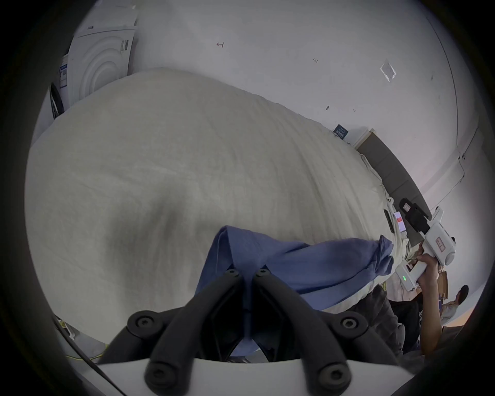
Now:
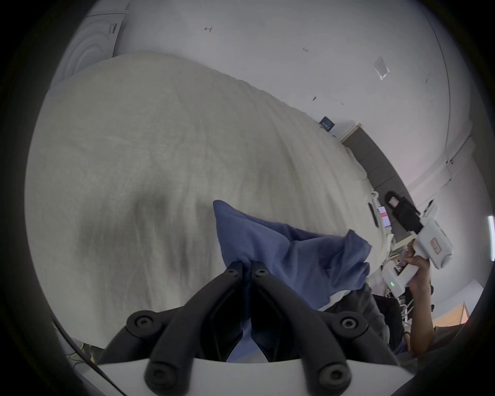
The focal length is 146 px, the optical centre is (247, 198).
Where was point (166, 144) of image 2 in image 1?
[210, 175]
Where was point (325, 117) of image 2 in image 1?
[338, 125]
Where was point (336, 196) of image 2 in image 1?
[353, 208]
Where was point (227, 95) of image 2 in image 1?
[250, 116]
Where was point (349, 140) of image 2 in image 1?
[363, 147]
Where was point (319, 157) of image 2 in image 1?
[336, 170]
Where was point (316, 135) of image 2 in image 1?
[332, 146]
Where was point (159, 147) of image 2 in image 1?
[204, 178]
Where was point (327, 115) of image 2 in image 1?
[340, 123]
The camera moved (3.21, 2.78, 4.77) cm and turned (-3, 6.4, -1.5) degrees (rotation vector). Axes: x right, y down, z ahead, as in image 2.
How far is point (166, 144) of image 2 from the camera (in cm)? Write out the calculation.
In image 1: (210, 175)
Lens distortion: too large to triangulate
Depth ≈ 19.9 cm
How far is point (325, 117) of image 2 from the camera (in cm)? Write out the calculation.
In image 1: (338, 125)
Lens distortion: too large to triangulate
Depth ≈ 113.2 cm
